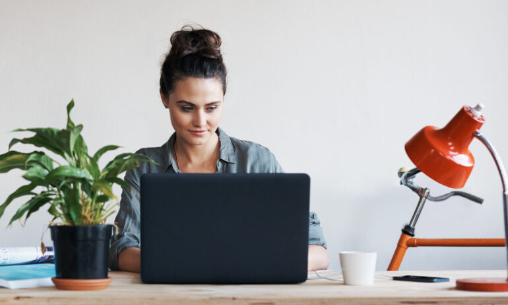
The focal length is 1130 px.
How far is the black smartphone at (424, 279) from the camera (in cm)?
263.4
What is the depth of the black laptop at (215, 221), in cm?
249.2
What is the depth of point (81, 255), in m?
2.427
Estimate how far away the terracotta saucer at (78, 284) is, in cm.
242.3
